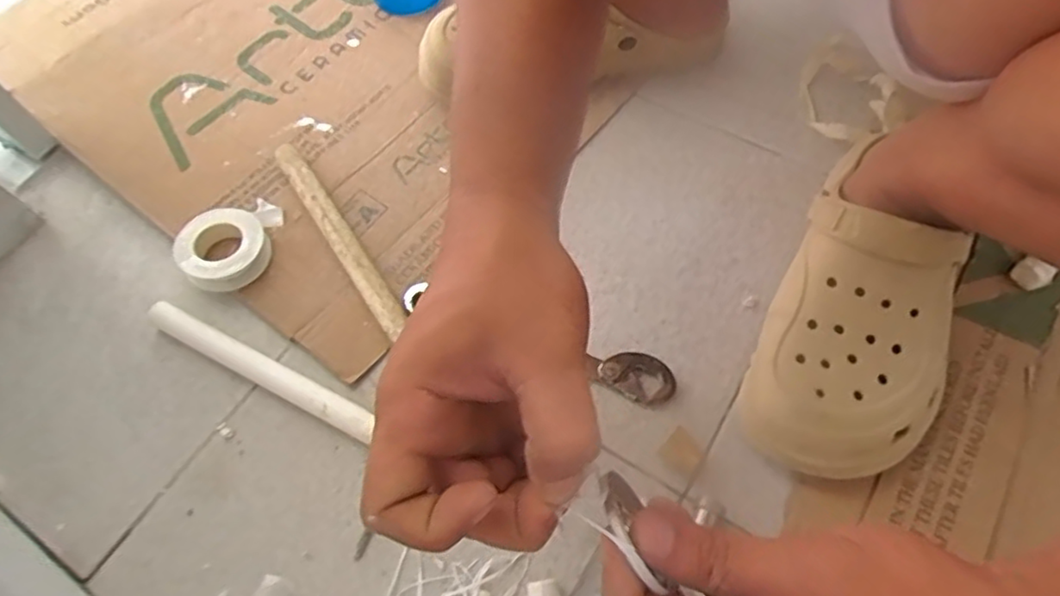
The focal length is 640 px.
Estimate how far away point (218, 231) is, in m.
0.49
